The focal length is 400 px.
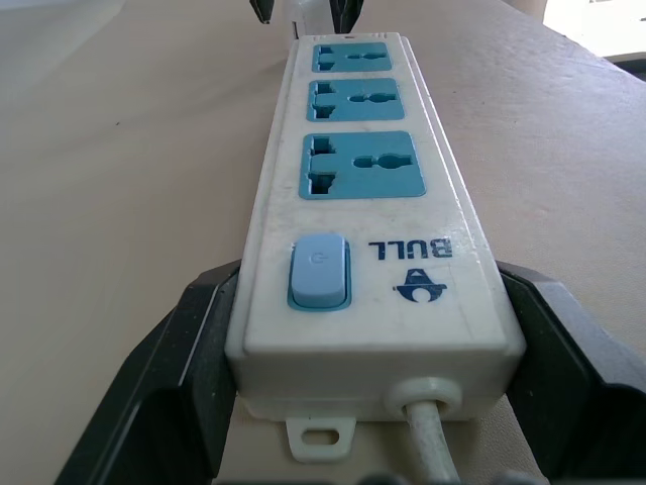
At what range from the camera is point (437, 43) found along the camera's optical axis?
0.286 m

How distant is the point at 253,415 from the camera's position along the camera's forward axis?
9.1cm

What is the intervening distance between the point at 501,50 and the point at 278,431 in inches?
10.94

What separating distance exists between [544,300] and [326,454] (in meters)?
0.058

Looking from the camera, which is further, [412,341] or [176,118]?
[176,118]

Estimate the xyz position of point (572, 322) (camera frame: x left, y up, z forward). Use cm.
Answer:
(-4.2, -1.3, 6.6)

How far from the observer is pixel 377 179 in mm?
108

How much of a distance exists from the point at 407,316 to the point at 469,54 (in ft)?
0.823

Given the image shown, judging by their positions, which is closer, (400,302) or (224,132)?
(400,302)

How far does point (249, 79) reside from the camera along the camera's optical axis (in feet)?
0.872

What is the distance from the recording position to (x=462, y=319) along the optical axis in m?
0.075

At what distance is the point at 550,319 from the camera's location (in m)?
0.068

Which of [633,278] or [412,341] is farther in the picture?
[633,278]

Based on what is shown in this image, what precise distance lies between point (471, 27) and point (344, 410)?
1.036 feet

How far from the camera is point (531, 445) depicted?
7.3 centimetres

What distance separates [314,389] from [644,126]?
19.8 centimetres

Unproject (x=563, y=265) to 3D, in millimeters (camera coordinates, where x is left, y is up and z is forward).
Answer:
(-76, -7, 124)

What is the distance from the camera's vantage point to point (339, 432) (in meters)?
0.090

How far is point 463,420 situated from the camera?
93 millimetres

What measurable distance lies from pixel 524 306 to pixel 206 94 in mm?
237

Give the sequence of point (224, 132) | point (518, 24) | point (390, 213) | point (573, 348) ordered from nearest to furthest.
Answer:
point (573, 348) → point (390, 213) → point (224, 132) → point (518, 24)

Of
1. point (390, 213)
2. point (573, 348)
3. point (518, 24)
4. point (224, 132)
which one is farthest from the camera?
point (518, 24)

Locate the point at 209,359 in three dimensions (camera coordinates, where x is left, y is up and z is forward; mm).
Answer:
(19, -20, 68)
